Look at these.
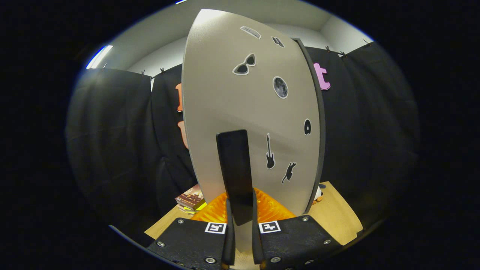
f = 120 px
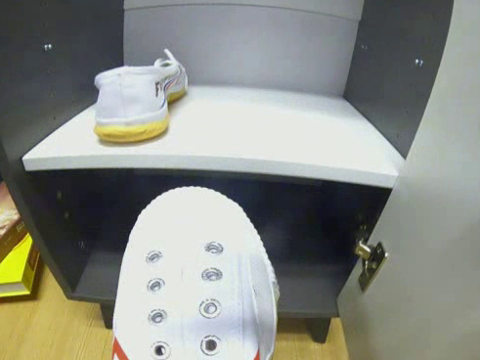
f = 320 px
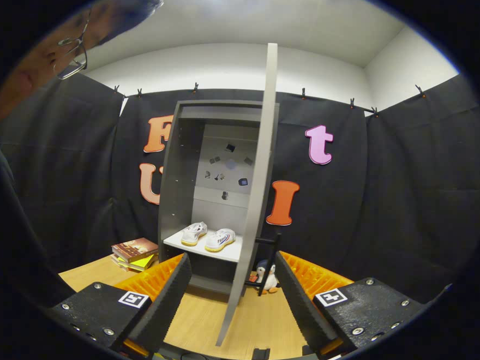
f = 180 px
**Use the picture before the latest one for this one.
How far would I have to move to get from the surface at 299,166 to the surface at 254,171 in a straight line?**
around 3.5 cm

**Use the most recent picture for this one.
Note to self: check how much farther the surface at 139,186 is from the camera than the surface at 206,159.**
around 29.3 cm

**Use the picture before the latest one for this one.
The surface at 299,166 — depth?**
around 24.9 cm

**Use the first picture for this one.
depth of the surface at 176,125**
around 77.9 cm

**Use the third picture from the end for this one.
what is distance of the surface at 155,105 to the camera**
around 74.3 cm

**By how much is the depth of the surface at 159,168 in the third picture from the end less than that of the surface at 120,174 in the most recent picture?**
42.4 cm

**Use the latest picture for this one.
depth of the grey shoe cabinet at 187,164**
around 77.1 cm

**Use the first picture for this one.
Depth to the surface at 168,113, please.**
around 76.7 cm

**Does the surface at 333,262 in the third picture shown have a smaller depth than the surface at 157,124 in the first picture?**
no

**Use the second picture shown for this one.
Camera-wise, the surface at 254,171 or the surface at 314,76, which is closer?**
the surface at 254,171

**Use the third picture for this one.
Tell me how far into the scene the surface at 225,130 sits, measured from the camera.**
around 87.6 cm

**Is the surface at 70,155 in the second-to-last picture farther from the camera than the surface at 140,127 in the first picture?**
no

